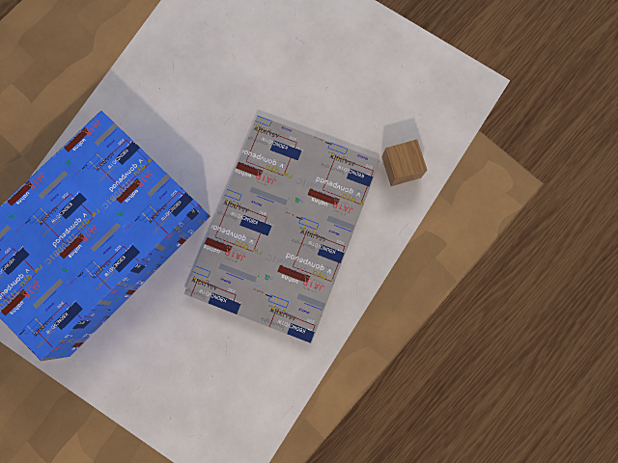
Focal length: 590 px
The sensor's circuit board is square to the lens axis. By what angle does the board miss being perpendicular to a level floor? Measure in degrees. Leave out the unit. 81
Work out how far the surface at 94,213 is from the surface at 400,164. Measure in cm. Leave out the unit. 30.6
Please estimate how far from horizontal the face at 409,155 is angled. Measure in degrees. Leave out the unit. 0
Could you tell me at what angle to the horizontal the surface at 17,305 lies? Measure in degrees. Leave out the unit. 0
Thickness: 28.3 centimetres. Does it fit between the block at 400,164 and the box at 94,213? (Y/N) N.
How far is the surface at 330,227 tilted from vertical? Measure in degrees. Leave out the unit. 90
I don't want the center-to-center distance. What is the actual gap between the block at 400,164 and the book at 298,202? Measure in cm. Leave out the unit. 0.5
